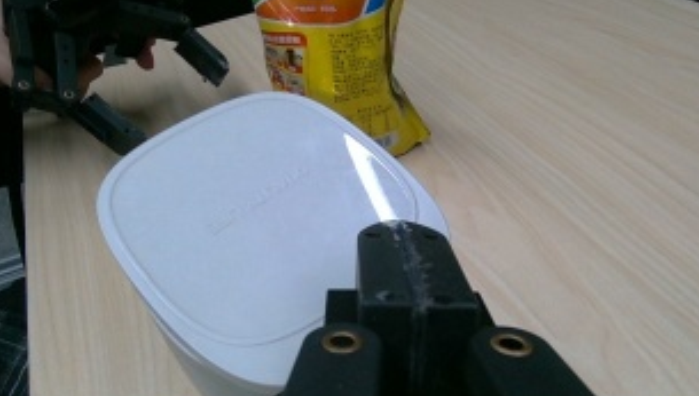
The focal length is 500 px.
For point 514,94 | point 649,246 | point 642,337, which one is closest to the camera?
point 642,337

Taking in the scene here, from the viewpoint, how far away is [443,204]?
0.300 m

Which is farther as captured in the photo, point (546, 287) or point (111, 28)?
point (111, 28)

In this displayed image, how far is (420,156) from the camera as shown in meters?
0.336

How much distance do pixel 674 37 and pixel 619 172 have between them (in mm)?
206

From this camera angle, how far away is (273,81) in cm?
30.4

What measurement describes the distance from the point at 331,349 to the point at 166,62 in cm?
45.8

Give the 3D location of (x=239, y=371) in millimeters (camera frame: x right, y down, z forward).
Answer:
(-21, 34, 95)

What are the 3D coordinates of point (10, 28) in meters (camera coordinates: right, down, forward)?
(-0.202, -0.101, 0.299)

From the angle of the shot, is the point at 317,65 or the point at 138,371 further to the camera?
the point at 317,65

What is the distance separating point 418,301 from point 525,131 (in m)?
0.300

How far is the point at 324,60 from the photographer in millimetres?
272

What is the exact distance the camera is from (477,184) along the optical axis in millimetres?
311

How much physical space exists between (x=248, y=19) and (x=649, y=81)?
378mm

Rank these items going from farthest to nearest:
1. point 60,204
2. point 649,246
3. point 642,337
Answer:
point 60,204 → point 649,246 → point 642,337

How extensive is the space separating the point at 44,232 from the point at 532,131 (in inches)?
12.89

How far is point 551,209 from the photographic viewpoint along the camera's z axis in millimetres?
291

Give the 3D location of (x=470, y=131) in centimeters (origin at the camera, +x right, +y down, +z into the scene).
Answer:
(8.5, -4.6, 35.4)

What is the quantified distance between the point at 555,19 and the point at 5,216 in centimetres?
143.3

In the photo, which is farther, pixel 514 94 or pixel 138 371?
pixel 514 94

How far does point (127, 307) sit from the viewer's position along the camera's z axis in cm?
25.9

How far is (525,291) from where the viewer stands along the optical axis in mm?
248

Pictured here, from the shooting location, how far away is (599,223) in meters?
0.280
